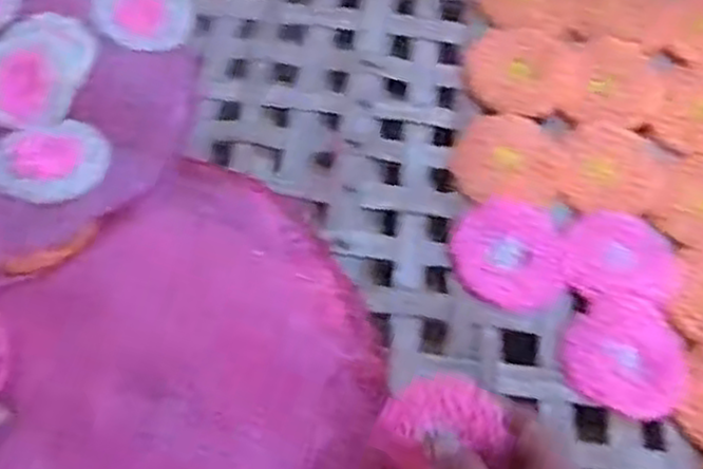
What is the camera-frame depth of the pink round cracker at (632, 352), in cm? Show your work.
Edge pixels: (561, 361), (687, 362)
Physical size across the line of sight ≈ 8.3 cm
Size in the image = √((687 - 561)² + (362 - 361)²) = 126 px
Focal length ≈ 770 px
Depth = focal length × physical size / size in the image = 770 × 8.3 / 126 = 50.7 cm
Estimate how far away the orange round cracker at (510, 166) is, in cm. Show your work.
Edge pixels: (449, 162), (558, 162)
Physical size across the line of sight ≈ 7.9 cm
Size in the image = 558 - 449 = 109 px
Depth = focal length × physical size / size in the image = 770 × 7.9 / 109 = 55.8 cm
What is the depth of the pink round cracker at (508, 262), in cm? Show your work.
Edge pixels: (449, 254), (565, 254)
Physical size across the line of sight ≈ 7.9 cm
Size in the image = 565 - 449 = 116 px
Depth = focal length × physical size / size in the image = 770 × 7.9 / 116 = 52.4 cm
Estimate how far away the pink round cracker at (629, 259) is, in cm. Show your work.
Edge pixels: (564, 263), (679, 263)
Physical size across the line of sight ≈ 8.0 cm
Size in the image = 679 - 564 = 115 px
Depth = focal length × physical size / size in the image = 770 × 8.0 / 115 = 53.6 cm
